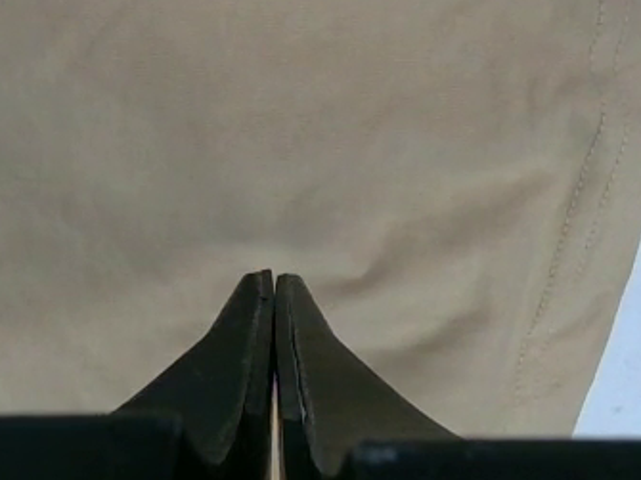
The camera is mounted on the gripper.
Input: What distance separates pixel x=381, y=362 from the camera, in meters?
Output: 0.205 m.
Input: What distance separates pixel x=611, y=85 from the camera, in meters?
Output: 0.185 m.
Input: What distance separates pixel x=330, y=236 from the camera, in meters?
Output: 0.182 m.
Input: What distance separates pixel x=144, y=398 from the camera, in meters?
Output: 0.085 m.
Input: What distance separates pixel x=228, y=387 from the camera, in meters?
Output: 0.089 m.
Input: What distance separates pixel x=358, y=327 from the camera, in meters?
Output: 0.197 m.
